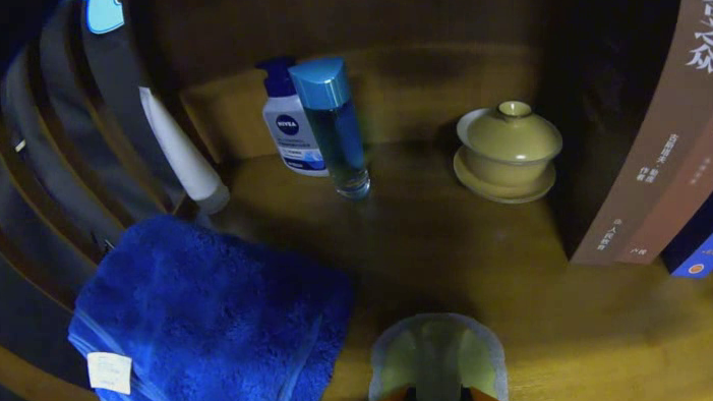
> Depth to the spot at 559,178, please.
approx. 237 millimetres
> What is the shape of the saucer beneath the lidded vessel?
Round
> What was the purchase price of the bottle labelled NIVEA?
The photo does not show its price.
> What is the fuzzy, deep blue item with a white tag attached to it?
A towel
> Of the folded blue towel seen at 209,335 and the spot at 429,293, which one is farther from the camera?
the spot at 429,293
